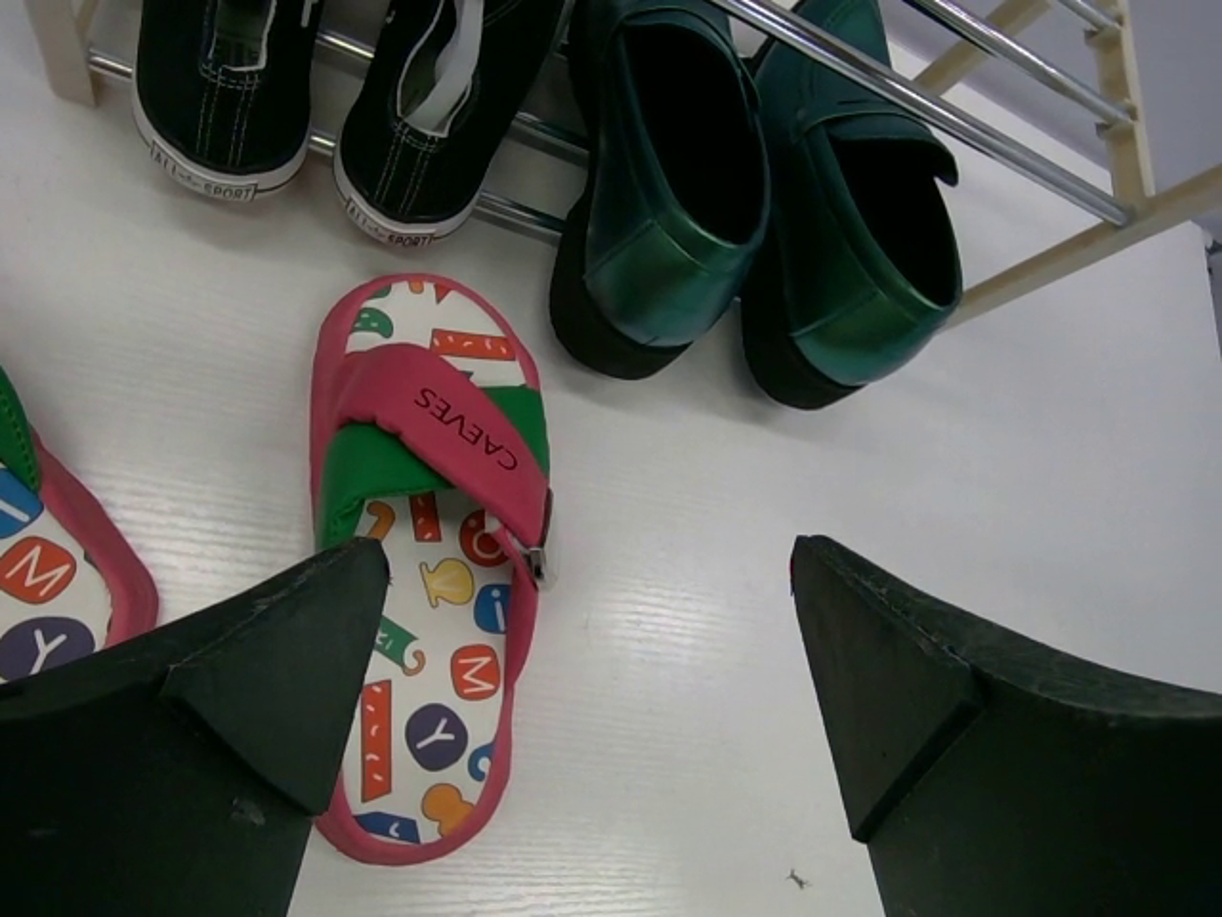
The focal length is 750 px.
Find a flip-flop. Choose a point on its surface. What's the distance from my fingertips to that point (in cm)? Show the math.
Where the fingertips would meet: at (586, 550), depth ≈ 14.9 cm
Flip-flop: at (426, 405), depth ≈ 28.1 cm
Forward = object depth − fingertip depth = 28.1 − 14.9 = 13.2 cm
Right of the fingertips ≈ -6.6 cm
Down from the fingertips ≈ -4.0 cm
Straight-line distance = √(forward² + right² + down²) = √(13.2² + (-6.6)² + (-4.0)²) = 15.3 cm
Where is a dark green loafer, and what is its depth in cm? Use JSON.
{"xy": [663, 230], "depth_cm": 30.1}
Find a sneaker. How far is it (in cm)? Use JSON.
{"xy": [222, 65], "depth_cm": 26.8}
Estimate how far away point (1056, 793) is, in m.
0.063
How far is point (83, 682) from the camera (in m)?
0.078
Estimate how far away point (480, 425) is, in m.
0.292
